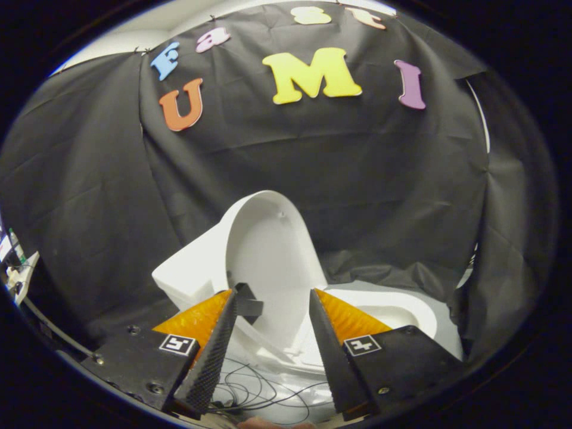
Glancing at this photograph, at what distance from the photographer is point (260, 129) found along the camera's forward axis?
72.6 cm

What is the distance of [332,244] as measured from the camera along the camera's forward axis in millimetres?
956

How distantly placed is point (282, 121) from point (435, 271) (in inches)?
42.93

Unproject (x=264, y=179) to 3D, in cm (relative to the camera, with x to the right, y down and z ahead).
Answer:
(-9.6, -18.2, 84.1)

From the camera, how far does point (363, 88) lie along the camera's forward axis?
1.828 feet

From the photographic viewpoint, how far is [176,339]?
0.06m

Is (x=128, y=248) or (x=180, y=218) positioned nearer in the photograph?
(x=128, y=248)

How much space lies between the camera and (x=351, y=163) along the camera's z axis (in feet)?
2.43

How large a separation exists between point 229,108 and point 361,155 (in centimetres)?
61.0

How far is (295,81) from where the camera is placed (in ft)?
1.93

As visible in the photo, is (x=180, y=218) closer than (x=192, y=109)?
No

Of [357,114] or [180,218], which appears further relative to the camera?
[180,218]

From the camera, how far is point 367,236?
2.942ft

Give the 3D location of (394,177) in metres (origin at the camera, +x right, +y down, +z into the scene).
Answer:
(0.474, -0.184, 0.730)

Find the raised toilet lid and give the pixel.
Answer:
(271, 250)

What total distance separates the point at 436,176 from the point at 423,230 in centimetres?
31.0

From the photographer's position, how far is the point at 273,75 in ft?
1.92

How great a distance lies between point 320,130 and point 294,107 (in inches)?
6.00
